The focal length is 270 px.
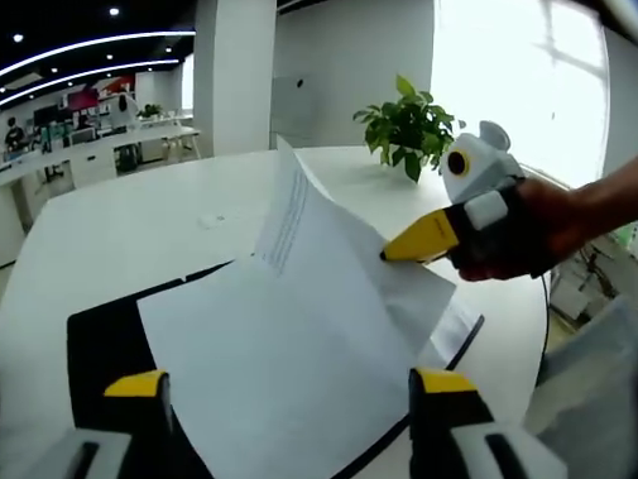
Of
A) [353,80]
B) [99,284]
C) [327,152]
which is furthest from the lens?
[353,80]

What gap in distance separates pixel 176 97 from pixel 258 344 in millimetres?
7314

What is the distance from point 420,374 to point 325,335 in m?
0.189

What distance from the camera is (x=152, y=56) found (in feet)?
15.267

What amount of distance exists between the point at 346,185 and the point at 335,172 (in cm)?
13.5

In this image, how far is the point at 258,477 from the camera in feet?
0.448

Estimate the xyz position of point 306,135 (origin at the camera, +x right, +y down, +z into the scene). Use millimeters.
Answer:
(-140, -1343, 3269)

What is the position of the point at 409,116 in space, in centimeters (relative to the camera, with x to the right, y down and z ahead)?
(32.6, -42.7, 82.4)

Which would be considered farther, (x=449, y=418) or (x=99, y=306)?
(x=99, y=306)

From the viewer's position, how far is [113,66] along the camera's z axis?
163.29 inches

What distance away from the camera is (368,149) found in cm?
152.9

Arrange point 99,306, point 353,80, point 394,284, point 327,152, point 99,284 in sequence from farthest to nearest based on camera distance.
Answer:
point 353,80 → point 327,152 → point 99,284 → point 99,306 → point 394,284

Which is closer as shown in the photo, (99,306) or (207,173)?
(99,306)

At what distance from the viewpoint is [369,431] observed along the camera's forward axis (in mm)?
181

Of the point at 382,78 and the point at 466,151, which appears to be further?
the point at 382,78

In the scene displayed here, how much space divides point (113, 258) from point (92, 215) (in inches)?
10.41

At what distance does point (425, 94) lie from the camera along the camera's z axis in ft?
2.716

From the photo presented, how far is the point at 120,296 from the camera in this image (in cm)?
28.1

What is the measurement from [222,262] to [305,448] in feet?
0.948

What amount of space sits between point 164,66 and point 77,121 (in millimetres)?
3652

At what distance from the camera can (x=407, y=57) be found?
82.64 inches

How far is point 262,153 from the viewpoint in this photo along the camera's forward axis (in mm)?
1110

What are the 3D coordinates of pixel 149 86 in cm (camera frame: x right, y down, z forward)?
(-433.6, -420.0, 516.4)
